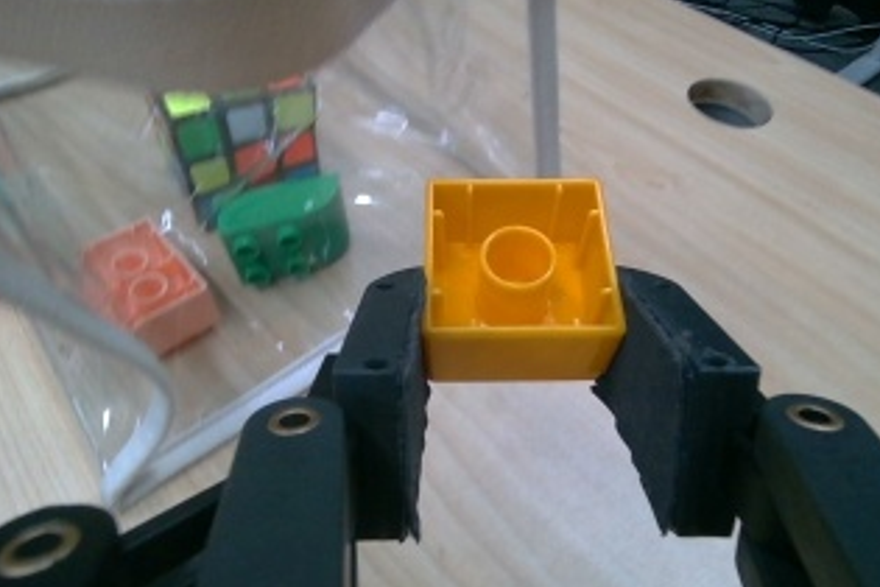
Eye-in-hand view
Depth reading at the salmon brick at x=149, y=283? Reply in plain English.
21.5 centimetres.
Estimate how far from the lens the puzzle cube is. Reply in plain English.
Around 23.5 centimetres.
Would you mind estimating how wide the green brick at x=286, y=230 is? Reply in plain English.
Just about 4.7 centimetres.
The salmon brick at x=149, y=283 and the green brick at x=286, y=230: distance? Reply in plain English.
About 5.1 centimetres apart.
